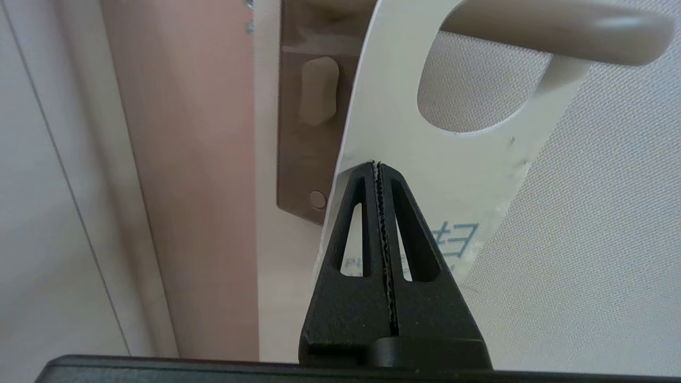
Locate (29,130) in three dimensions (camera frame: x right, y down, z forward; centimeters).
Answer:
(-35.7, -7.2, 38.7)

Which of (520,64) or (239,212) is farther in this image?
(239,212)

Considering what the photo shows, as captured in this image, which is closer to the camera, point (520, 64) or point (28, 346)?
point (520, 64)

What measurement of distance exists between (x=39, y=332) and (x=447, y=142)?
592 mm

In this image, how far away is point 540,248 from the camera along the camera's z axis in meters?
0.194

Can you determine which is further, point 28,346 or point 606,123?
point 28,346

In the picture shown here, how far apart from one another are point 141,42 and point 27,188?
0.220 meters

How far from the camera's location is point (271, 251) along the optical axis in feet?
1.033

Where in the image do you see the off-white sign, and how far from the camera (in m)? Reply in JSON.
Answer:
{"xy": [404, 154], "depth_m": 0.144}

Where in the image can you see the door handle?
[553,26]

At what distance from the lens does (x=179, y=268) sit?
0.638m

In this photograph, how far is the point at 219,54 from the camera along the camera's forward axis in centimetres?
35.8

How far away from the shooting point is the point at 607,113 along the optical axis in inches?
6.02

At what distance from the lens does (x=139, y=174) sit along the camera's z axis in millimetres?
577

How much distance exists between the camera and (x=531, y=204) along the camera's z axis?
0.613 feet

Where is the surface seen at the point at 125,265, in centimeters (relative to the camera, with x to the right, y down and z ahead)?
(-36.3, 12.2, 57.0)

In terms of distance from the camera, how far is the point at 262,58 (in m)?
0.218

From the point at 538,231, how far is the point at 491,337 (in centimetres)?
9.2

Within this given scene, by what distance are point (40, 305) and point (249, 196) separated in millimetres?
321
